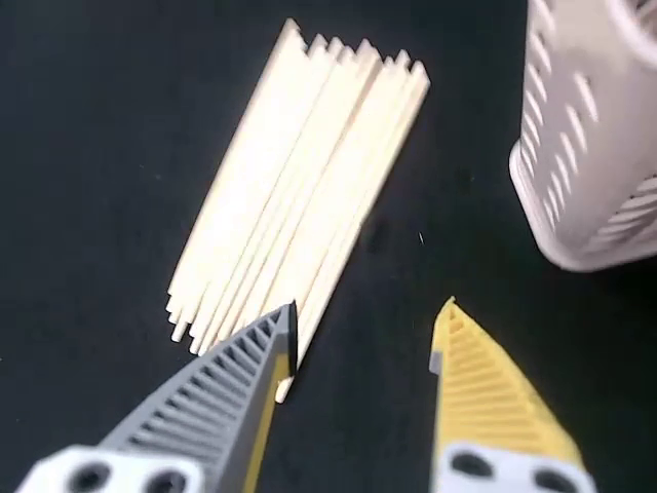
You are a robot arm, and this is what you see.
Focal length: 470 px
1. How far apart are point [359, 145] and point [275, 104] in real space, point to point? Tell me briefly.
It comes to 6.6cm.
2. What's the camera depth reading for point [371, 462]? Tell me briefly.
22.3cm or so.
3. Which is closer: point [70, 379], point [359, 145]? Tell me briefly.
Should be point [359, 145].
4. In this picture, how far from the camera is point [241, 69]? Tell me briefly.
The camera is 30.7cm from point [241, 69].
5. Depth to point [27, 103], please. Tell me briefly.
Maybe 37.5cm.
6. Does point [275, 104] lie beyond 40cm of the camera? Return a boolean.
False
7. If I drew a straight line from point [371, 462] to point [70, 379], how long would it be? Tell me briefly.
I'd say 19.8cm.
